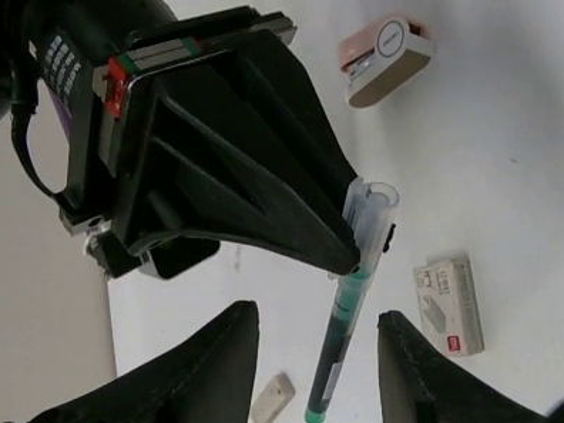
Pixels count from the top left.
From where this photo was taken, how far away is the surface at (32,403) (centimetres)? Return JSON.
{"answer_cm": 66.2}

From where this photo was taken, how far away is the surface at (12,338) (centimetres)? Return JSON.
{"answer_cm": 66.8}

From where this photo was taken, how far away is the surface at (409,399) (centimetres)? Return JSON.
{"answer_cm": 8.1}

From where this photo was taken, how far away is the surface at (353,97) (centimetres)? Return JSON.
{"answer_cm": 35.9}

From where this photo was taken, how far away is the surface at (559,16) (centimetres)? Return JSON.
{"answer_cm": 27.5}

From where this photo was taken, how far away is the surface at (12,271) (centimetres)? Return JSON.
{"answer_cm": 68.7}

